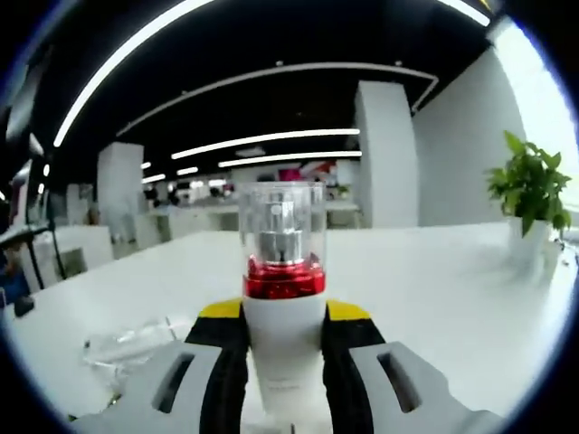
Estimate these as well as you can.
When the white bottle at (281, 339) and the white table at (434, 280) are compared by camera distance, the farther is the white table.
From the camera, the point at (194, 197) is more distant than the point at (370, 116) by 1.4 m.
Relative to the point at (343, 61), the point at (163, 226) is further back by 1.2 m.
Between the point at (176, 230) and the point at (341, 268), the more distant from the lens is the point at (176, 230).
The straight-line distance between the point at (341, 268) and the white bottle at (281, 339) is 0.4 m.
